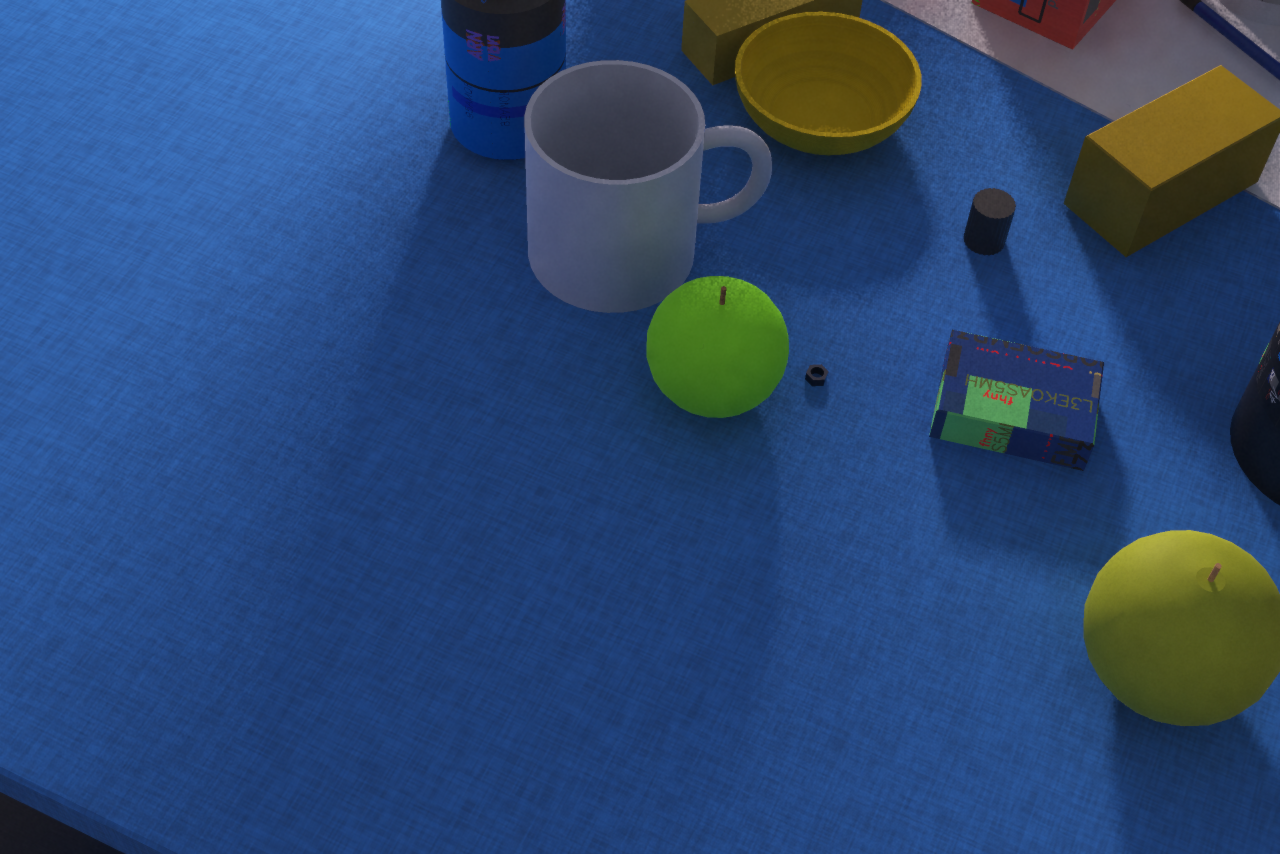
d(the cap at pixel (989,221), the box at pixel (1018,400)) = 11.3 centimeters
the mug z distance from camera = 80.0 centimeters
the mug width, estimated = 10.1 centimeters
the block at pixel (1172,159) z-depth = 85.9 centimeters
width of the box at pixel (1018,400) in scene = 7.5 centimeters
